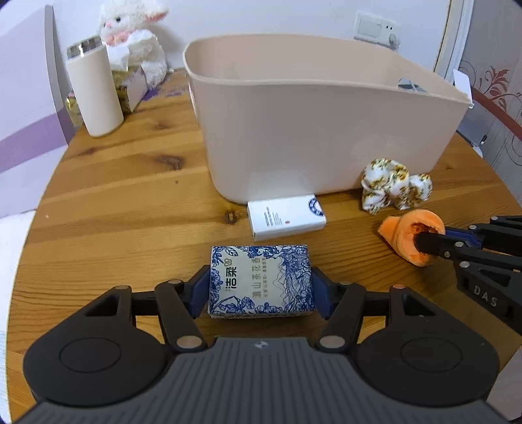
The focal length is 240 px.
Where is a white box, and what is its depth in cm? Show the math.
Position in the image: (272, 218)
Edges: (250, 222), (321, 208)
Apparent size = √((321 − 250)² + (222 − 208)²) = 72 px
True size ≈ 6.0 cm
Depth = focal length × true size ÷ apparent size = 240 × 6.0 ÷ 72 = 20.0 cm
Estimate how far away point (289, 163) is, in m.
0.175
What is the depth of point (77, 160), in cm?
26.6
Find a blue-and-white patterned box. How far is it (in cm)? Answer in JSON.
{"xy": [254, 281], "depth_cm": 13.6}
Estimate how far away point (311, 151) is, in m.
0.168
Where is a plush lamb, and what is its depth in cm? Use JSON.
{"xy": [129, 53], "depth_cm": 32.4}
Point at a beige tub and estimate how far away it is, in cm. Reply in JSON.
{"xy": [294, 113], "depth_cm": 13.9}
